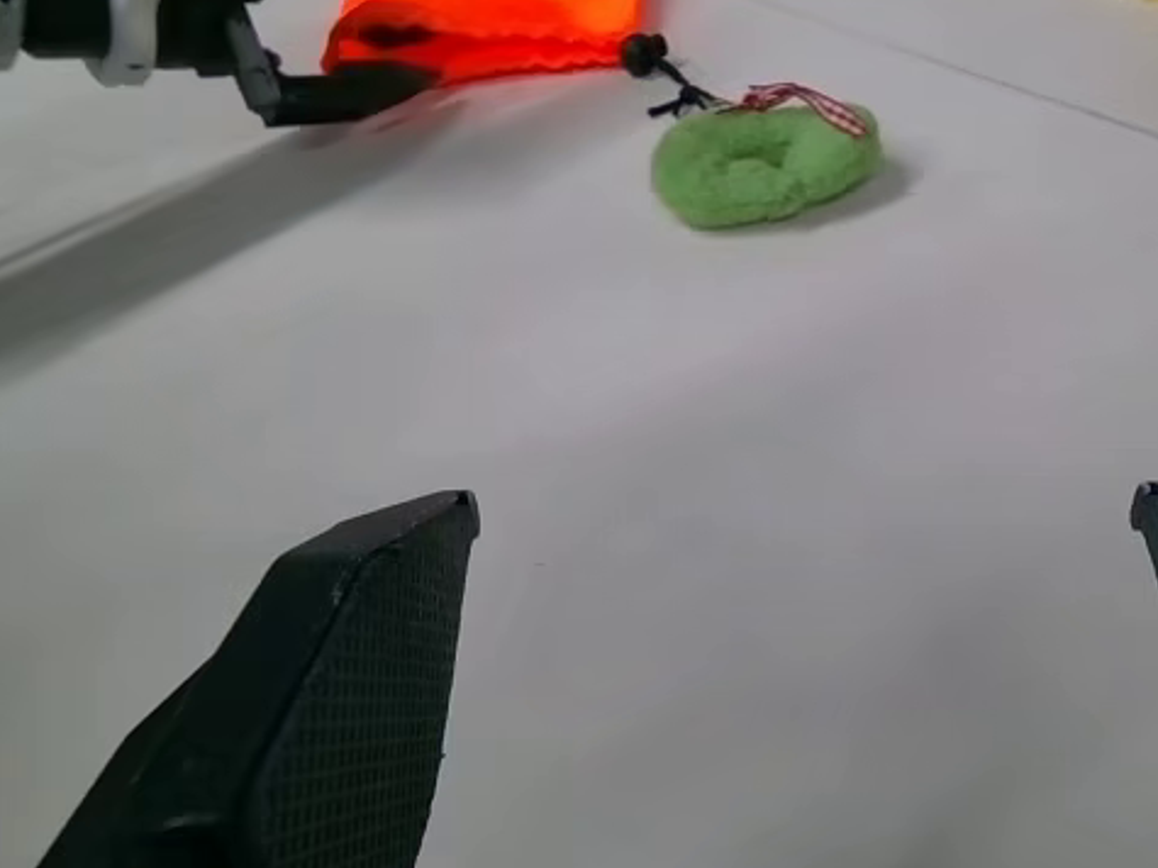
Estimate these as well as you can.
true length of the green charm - 7cm
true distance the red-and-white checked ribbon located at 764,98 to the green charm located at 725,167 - 4cm
